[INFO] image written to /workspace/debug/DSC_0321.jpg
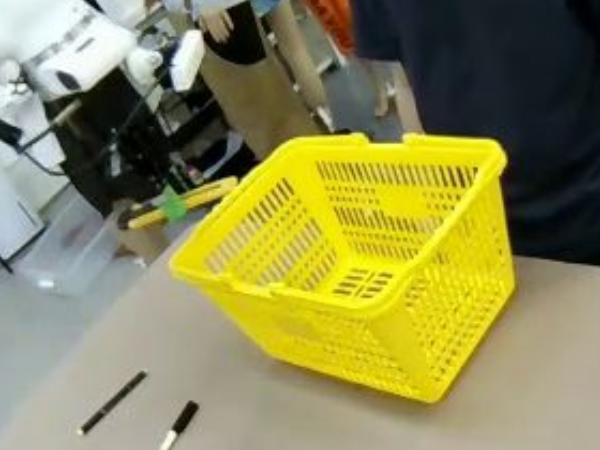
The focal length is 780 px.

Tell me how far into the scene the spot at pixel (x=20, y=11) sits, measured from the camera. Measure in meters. 0.660
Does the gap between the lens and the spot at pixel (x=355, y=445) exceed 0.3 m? Yes.
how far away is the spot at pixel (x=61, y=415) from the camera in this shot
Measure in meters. 1.142
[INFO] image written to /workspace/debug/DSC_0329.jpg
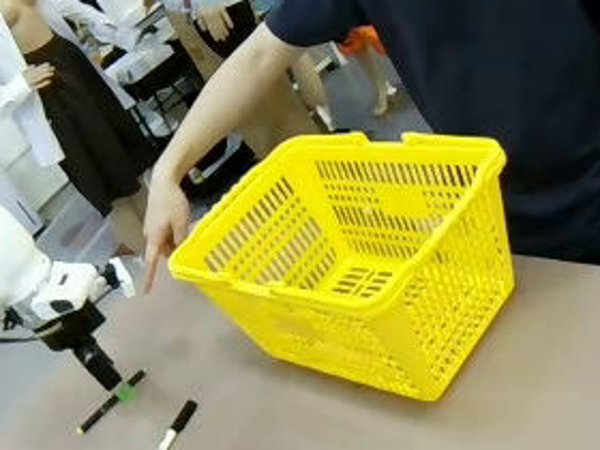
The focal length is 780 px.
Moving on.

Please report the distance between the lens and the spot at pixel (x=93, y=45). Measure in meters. 2.969
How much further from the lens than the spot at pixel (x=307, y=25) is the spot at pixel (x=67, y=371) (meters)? 0.168
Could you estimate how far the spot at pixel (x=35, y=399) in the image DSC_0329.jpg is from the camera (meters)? 1.209
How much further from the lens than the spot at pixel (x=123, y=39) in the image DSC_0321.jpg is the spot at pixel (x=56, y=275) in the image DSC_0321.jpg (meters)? 2.865
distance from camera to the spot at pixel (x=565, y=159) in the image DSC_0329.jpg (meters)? 0.965
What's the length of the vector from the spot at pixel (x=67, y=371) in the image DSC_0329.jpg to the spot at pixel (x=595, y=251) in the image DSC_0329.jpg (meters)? 0.848
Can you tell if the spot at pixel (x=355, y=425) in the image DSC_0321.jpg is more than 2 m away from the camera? No.
